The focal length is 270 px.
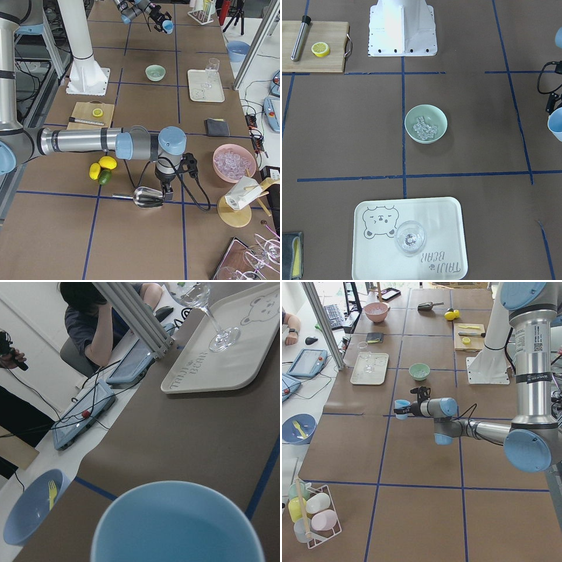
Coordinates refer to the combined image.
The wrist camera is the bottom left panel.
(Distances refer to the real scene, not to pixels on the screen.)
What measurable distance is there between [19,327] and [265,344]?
226.6cm

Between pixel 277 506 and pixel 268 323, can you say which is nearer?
pixel 277 506

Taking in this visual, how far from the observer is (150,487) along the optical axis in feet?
0.666

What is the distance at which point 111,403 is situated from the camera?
0.967 metres

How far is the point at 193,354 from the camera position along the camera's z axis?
60.7cm

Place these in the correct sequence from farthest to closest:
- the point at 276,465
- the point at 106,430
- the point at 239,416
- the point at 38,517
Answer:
the point at 106,430 > the point at 38,517 > the point at 239,416 > the point at 276,465

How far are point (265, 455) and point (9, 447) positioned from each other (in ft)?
3.197

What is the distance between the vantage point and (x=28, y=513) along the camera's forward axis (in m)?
0.707

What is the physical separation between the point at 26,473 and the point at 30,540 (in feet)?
1.835

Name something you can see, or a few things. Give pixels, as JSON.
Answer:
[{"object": "cup", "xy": [177, 527]}]

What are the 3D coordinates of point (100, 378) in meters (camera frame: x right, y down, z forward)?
(-0.172, -0.193, 1.201)

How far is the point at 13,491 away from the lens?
1.032m

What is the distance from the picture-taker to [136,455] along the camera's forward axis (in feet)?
1.654

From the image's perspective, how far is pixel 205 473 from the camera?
372 mm

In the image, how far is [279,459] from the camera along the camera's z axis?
12.32 inches

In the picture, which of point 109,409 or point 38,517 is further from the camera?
point 109,409

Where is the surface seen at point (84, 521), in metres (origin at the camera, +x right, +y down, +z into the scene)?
(-0.096, 0.175, 0.477)

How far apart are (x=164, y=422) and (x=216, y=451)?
15.1 centimetres
